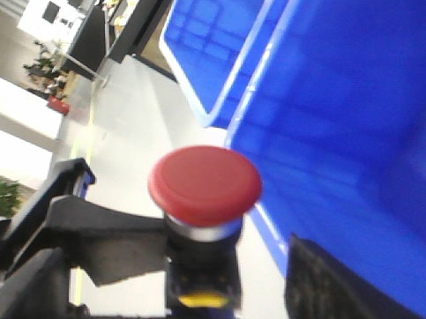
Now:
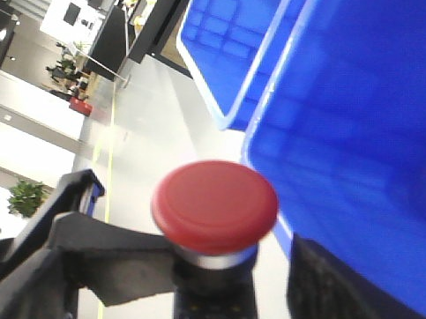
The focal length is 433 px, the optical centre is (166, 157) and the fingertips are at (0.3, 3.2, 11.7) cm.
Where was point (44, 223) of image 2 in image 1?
[41, 205]
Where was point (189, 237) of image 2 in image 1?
[183, 210]
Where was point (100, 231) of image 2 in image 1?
[95, 213]
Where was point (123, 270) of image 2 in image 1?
[116, 249]
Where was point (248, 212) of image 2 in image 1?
[235, 188]
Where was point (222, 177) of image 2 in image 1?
[212, 158]
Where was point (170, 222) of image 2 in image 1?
[166, 198]
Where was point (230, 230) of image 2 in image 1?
[219, 204]
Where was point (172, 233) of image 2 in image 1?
[167, 207]
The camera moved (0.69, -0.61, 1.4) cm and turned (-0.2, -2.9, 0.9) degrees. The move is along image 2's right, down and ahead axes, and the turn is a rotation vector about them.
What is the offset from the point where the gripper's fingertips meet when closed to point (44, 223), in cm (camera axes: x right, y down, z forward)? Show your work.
Same point in image 1: (41, 205)
Lens distortion: small
With the camera's turn undone = (41, 205) rotated by (0.2, 2.9, -0.9) degrees = (65, 205)
Shift in x = 65 - 44 = 21 px
Pixels from centre = 65 - 166 = -101 px
Depth = (focal length * move right - pixels from centre * move ahead) / shift = (433 * 0.69 - (-101) * 1.4) / 21 = (298.77 - (-141.4)) / 21 = 440.17 / 21 = 21.0 cm
Right of the camera = (x - centre x) * depth / focal length = (44 - 166) * 21.0 / 433 = -5.9 cm
Down from the camera = (y - centre y) * depth / focal length = (223 - 157) * 21.0 / 433 = 3.2 cm
From the fingertips = (right, down, depth) - fingertips = (-5.9, 3.2, 21.0) - (0.3, 3.2, 11.7) = (-6.2, 0.0, 9.3) cm
Between the fingers? no
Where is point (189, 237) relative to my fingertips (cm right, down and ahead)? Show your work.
Same point in image 1: (183, 210)
Lens distortion: small
With the camera's turn undone = (183, 210) rotated by (0.2, 2.9, -0.9) degrees = (206, 208)
Shift in y = 208 - 237 = -29 px
Pixels from centre = 208 - 157 = 51 px
Depth = (focal length * move down - pixels from centre * move ahead) / shift = (433 * (-0.61) - 51 * 1.4) / (-29) = (-264.13 - 71.4) / (-29) = -335.53 / (-29) = 11.6 cm
Right of the camera = (x - centre x) * depth / focal length = (189 - 166) * 11.6 / 433 = 0.6 cm
Down from the camera = (y - centre y) * depth / focal length = (237 - 157) * 11.6 / 433 = 2.1 cm
From the fingertips = (right, down, depth) - fingertips = (0.6, 2.1, 11.6) - (0.3, 3.2, 11.7) = (0.3, -1.1, -0.1) cm
Between the fingers? yes
